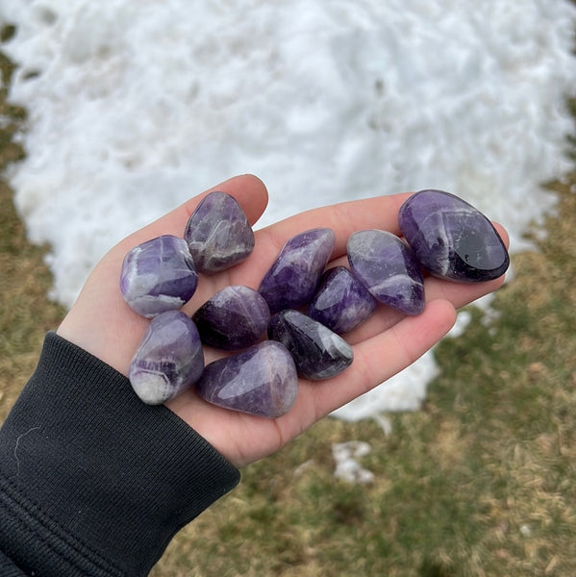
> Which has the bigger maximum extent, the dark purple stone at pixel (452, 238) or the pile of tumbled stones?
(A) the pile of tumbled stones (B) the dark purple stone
A
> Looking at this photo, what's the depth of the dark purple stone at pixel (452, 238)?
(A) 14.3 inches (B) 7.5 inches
A
